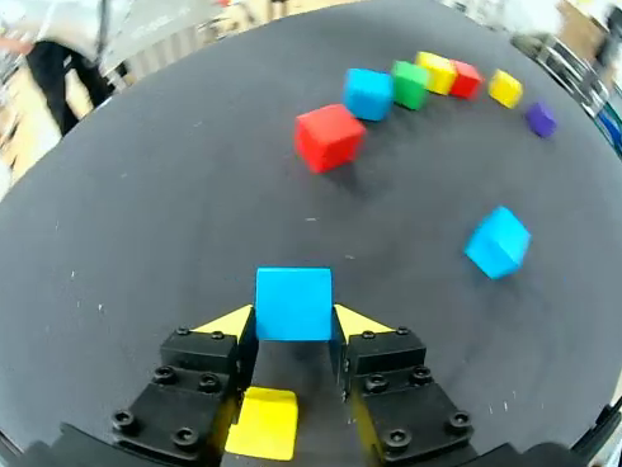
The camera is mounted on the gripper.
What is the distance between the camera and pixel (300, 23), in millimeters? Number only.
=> 267
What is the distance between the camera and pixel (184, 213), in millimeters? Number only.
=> 160
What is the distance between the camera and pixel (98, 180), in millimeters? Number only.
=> 166
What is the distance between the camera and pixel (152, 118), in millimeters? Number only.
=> 192
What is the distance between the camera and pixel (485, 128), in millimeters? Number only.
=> 209
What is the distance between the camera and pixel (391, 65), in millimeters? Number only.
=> 236
